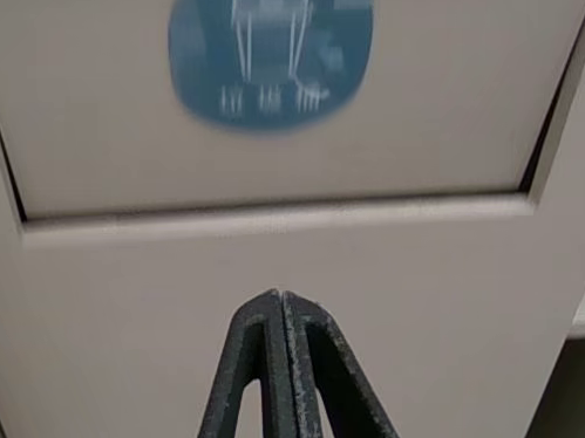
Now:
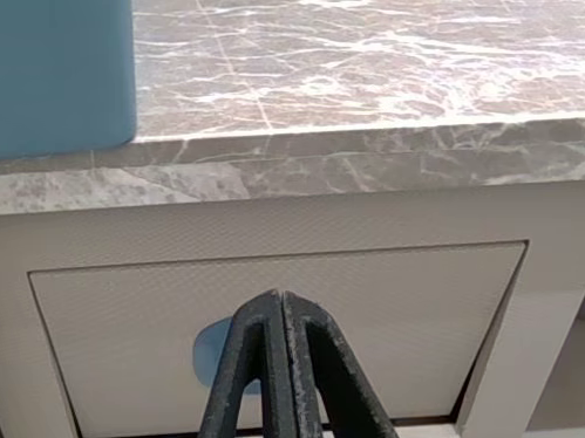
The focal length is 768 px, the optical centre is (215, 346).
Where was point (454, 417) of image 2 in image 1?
[526, 187]
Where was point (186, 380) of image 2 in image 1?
[163, 102]
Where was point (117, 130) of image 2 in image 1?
out of view
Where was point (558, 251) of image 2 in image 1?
out of view
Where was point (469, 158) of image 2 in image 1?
out of view
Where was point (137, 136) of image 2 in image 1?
out of view
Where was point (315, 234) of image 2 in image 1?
out of view
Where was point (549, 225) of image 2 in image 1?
out of view
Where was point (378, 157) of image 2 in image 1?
out of view
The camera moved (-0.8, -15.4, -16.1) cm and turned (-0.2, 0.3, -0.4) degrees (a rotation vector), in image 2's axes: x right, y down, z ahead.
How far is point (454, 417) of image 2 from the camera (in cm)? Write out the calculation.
In image 1: (526, 187)
Lens distortion: small
Corrected for the turn = (526, 187) rotated by (0.2, -0.3, 0.4) degrees = (523, 187)
Disparity in y = 187 - 417 = -230 px
Pixels from centre = 187 - 346 = -159 px
Depth = (focal length * move down - pixels from centre * move ahead) / disparity = (768 * (-15.4) - (-159) * (-16.1)) / (-230) = (-11827.2 - 2559.9) / (-230) = -14387.1 / (-230) = 62.6 cm
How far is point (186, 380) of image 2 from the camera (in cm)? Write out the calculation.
In image 1: (163, 102)
Lens distortion: small
Corrected for the turn = (163, 102) rotated by (0.2, -0.3, 0.4) degrees = (161, 99)
Disparity in y = 99 - 380 = -281 px
Pixels from centre = 99 - 346 = -247 px
Depth = (focal length * move down - pixels from centre * move ahead) / disparity = (768 * (-15.4) - (-247) * (-16.1)) / (-281) = (-11827.2 - 3976.7) / (-281) = -15803.9 / (-281) = 56.2 cm
